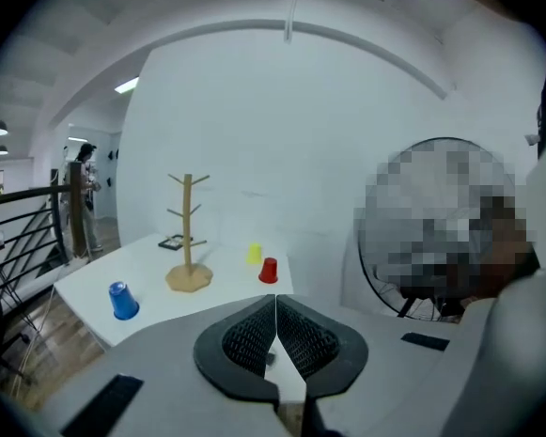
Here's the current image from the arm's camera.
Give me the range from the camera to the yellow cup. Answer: 60.1 centimeters
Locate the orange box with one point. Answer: There isn't an orange box in this view.
